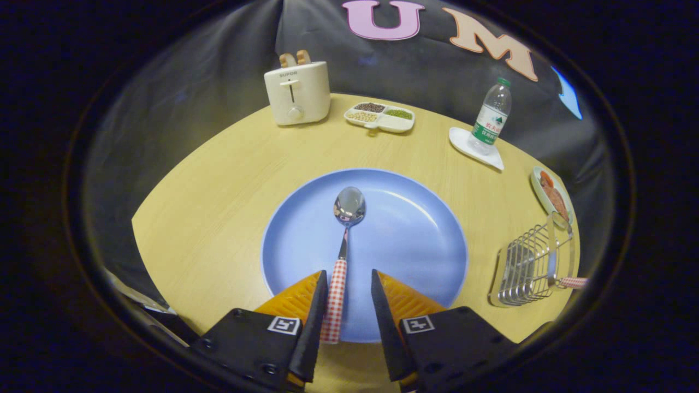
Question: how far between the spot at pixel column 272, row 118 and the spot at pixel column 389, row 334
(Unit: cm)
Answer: 56.2 centimetres

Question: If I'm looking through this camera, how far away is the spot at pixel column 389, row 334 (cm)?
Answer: 6.2 centimetres

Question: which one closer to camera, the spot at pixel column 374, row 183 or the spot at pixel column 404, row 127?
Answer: the spot at pixel column 374, row 183

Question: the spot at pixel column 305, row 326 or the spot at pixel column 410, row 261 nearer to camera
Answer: the spot at pixel column 305, row 326

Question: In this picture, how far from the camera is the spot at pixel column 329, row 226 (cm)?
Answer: 19.4 centimetres

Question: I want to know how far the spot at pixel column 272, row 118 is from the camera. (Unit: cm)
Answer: 42.0 centimetres

